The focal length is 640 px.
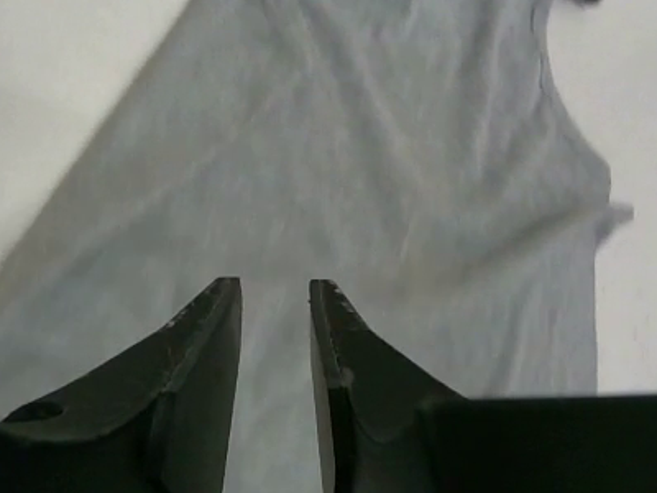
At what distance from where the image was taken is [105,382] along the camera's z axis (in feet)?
0.280

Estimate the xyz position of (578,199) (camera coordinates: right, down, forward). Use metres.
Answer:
(0.163, -0.031, 0.426)

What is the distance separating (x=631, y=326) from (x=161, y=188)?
0.341m

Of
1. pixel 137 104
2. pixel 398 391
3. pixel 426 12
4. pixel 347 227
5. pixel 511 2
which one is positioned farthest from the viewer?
pixel 511 2

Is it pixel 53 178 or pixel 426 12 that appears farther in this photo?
pixel 426 12

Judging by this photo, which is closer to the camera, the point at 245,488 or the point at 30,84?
the point at 30,84

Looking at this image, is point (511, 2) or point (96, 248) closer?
point (96, 248)

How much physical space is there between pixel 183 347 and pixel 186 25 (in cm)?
20.6

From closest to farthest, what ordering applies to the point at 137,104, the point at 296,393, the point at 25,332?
the point at 25,332 → the point at 137,104 → the point at 296,393

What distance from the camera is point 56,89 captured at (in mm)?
233

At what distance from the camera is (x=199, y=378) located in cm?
10.2

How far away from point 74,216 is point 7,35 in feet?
0.231

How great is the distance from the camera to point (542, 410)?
3.4 centimetres

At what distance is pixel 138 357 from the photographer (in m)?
0.095

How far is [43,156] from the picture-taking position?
22.7cm

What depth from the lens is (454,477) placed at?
0.035 m

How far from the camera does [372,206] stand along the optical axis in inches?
12.54

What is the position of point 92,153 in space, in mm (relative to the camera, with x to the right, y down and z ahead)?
(-90, -35, 238)

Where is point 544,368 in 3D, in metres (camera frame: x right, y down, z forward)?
(0.125, 0.071, 0.382)

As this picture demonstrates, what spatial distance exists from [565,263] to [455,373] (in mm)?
121

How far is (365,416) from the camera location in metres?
0.070

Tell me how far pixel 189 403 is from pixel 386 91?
26.6 centimetres

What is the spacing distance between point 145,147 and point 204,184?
2.9 cm
